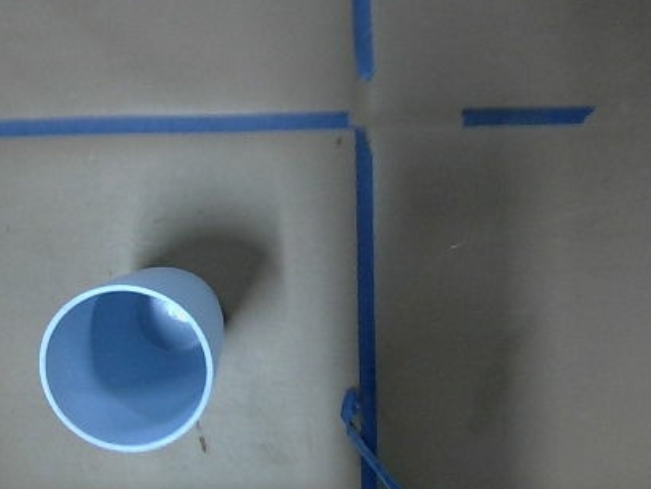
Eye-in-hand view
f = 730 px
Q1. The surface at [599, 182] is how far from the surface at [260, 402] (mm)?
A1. Approximately 238 mm.

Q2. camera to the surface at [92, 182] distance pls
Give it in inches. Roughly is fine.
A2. The surface at [92, 182] sits about 17 in away.

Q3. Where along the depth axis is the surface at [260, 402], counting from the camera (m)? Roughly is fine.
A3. Approximately 0.45 m.

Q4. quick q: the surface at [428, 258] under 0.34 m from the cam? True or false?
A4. False

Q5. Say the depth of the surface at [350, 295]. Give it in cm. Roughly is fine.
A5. It's about 43 cm away.

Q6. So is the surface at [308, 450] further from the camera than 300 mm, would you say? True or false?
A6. True

